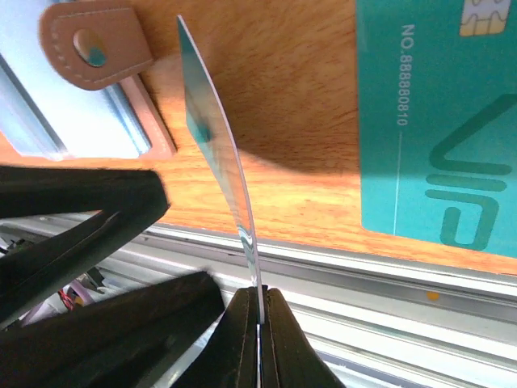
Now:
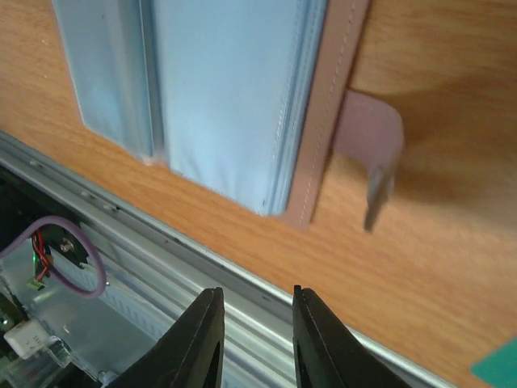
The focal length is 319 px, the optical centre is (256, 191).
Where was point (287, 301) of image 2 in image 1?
[239, 245]
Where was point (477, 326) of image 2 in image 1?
[332, 173]
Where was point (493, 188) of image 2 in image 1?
[236, 26]
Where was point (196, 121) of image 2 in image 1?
[56, 102]
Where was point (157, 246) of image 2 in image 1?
[134, 243]
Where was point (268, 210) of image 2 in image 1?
[138, 152]
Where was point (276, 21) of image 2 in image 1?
out of view
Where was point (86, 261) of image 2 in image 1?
[102, 285]
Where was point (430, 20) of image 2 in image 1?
out of view
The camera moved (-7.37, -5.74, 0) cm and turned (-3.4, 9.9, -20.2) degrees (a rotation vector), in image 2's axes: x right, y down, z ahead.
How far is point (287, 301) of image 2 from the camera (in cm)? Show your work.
In image 1: (239, 245)
Lens distortion: small
Without the rotation = (239, 245) rotated by (3.4, -9.9, 20.2) degrees = (169, 208)
Parallax in x = 169 - 287 = -118 px
Pixels from centre = 169 - 256 = -87 px
Depth = (focal length × move right - pixels from centre × move ahead) / parallax = (319 × (-7.37) - (-87) × 0) / (-118) = (-2351.03 - 0) / (-118) = -2351.03 / (-118) = 19.9 cm
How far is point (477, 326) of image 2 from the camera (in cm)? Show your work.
In image 1: (332, 173)
Lens distortion: small
Without the rotation = (332, 173) rotated by (3.4, -9.9, 20.2) degrees = (281, 172)
Parallax in x = 281 - 477 = -196 px
Pixels from centre = 281 - 256 = 25 px
Depth = (focal length × move right - pixels from centre × move ahead) / parallax = (319 × (-7.37) - 25 × 0) / (-196) = (-2351.03 - 0) / (-196) = -2351.03 / (-196) = 12.0 cm
